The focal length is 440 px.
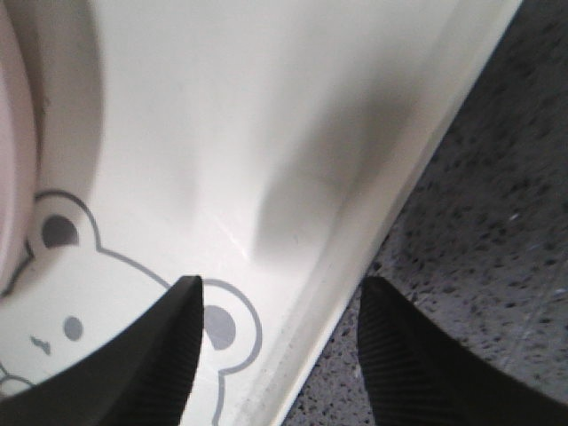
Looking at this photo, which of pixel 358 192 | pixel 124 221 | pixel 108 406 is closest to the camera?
pixel 108 406

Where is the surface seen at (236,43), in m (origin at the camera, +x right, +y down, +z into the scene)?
(-0.014, -0.048, 0.140)

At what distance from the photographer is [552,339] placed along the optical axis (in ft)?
0.433

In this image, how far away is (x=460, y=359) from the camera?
79mm

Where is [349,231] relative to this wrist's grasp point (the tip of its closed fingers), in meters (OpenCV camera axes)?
(0.022, -0.019, 0.023)

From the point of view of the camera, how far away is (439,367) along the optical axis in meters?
0.075

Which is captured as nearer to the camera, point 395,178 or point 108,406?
point 108,406

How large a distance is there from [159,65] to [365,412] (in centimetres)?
13.6

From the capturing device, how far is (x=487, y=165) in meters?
0.126

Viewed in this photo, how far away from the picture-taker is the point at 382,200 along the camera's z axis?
0.138 m

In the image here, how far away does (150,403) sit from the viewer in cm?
7.4

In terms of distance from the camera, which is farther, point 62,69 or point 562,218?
point 62,69

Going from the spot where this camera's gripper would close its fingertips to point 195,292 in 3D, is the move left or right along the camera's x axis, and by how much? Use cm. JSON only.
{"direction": "left", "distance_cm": 2.1}

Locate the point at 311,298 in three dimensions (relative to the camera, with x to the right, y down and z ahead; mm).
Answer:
(10, 35, 151)

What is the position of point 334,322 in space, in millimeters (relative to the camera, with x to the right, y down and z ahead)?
(18, 43, 150)

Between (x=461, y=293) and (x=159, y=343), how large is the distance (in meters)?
0.094

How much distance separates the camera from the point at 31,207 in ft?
0.544

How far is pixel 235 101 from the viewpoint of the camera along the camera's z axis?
144 mm

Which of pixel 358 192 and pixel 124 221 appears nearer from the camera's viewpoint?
pixel 358 192

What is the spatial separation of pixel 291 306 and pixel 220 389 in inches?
1.81

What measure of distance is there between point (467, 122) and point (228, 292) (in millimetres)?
96

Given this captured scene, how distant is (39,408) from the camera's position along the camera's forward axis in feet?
0.199

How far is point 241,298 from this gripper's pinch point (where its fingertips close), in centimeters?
4.1

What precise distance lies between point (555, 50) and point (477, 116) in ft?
0.080

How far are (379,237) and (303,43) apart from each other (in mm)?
64

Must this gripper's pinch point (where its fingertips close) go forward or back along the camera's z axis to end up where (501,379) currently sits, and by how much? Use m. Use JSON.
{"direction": "back", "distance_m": 0.048}

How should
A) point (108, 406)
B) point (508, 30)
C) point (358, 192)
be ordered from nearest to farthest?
point (108, 406)
point (508, 30)
point (358, 192)
